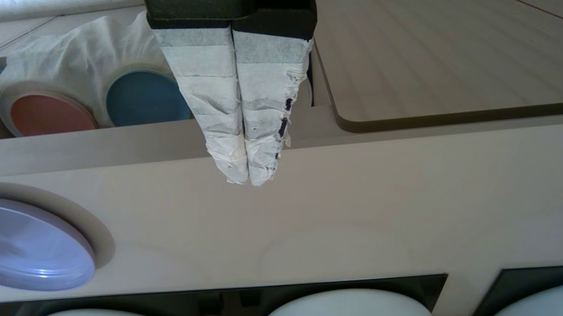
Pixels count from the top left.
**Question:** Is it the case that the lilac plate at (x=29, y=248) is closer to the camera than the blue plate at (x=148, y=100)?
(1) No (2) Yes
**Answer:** 2

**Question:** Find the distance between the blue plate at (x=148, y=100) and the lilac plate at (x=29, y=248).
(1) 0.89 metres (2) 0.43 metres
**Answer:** 2

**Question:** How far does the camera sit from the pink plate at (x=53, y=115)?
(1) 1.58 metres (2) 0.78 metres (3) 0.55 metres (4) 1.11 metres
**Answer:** 2

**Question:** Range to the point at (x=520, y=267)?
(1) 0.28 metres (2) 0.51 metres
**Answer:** 2

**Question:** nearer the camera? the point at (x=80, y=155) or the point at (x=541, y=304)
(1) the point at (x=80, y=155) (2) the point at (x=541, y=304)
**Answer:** 1

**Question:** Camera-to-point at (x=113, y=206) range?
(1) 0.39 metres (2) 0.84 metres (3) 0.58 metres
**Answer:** 1

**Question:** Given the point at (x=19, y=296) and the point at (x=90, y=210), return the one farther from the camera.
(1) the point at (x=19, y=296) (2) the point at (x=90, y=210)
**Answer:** 1

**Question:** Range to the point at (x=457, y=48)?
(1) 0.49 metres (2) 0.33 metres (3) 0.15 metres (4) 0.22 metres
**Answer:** 1

